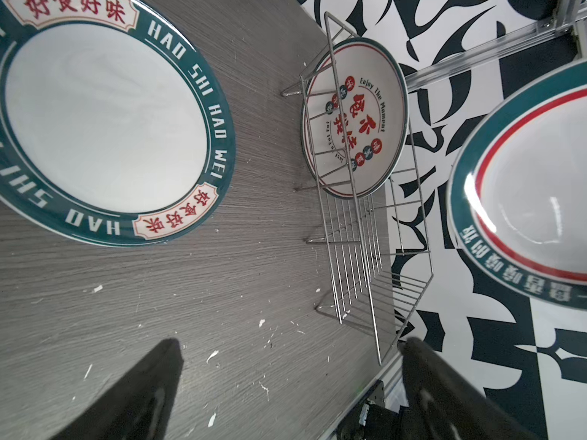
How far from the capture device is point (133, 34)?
21.9 centimetres

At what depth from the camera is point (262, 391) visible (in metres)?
0.337

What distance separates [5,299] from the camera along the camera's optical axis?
166 mm

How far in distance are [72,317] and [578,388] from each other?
2.912 feet

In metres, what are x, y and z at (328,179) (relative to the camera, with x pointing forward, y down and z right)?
(0.410, -0.062, 0.056)

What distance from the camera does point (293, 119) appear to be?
428mm

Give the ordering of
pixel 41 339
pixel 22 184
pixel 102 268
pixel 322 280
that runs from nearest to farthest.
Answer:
pixel 22 184 < pixel 41 339 < pixel 102 268 < pixel 322 280

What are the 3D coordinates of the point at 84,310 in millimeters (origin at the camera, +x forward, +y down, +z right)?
(198, 66, -163)

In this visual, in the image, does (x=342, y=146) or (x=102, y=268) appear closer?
(x=102, y=268)

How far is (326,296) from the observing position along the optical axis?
1.538 ft

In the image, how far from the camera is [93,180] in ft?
0.642

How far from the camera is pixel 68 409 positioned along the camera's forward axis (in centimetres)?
18.9

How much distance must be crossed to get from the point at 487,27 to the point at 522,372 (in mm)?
765

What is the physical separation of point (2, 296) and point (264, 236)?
0.807 feet

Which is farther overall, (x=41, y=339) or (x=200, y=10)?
(x=200, y=10)

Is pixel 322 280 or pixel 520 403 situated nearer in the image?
pixel 322 280

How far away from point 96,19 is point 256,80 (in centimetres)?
20.2

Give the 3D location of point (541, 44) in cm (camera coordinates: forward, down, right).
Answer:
(60.2, -39.2, 59.2)

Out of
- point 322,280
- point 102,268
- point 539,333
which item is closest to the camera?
point 102,268

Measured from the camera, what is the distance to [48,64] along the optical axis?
0.583ft

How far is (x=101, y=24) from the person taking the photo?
0.201 m

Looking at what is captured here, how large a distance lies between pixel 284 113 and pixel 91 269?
0.324 meters

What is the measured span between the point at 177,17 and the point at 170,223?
0.219 m
